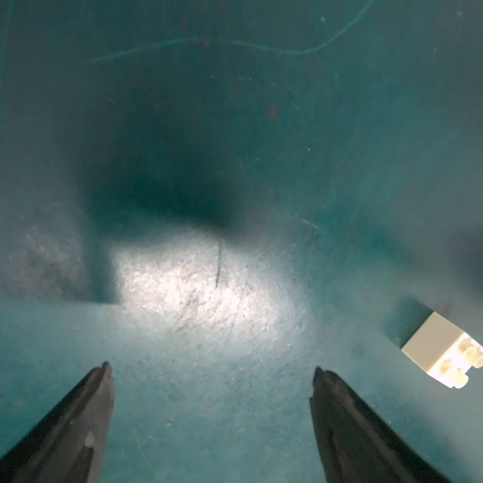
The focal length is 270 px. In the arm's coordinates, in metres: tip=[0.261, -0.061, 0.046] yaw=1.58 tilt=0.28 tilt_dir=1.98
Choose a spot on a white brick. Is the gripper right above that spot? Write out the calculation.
White brick: pixel (443, 355)
Where the gripper would land: (193, 317)
Offset right in the picture ≈ 0.150 m
Offset up in the picture ≈ -0.042 m
Picture right, in the arm's axes = (cos(yaw), sin(yaw)) = (cos(1.58), sin(1.58)) = (-0.009, 1.000)
Picture up, in the arm's axes = (-sin(yaw), cos(yaw)) = (-1.000, -0.009)
Move = offset right * picture right + offset up * picture up = 0.150 * (-0.009, 1.000) + (-0.042) * (-1.000, -0.009) = (0.041, 0.150) m
New position = tip + move = (0.261, -0.061) + (0.041, 0.150) = (0.302, 0.089) m
Distance to move = sqrt(0.041^2 + 0.150^2) = 0.156 m
Lined up (within 0.02 m)? 0.156 >= 0.02, so no
